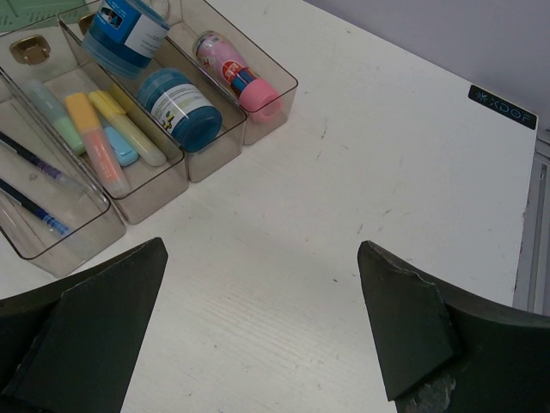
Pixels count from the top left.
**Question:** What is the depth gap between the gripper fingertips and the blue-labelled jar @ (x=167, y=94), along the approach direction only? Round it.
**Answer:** approx. 0.22 m

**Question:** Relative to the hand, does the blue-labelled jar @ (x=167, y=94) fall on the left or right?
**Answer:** left

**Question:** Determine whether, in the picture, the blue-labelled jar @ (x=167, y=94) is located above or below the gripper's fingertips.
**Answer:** above

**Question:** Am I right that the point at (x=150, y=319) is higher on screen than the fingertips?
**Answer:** no

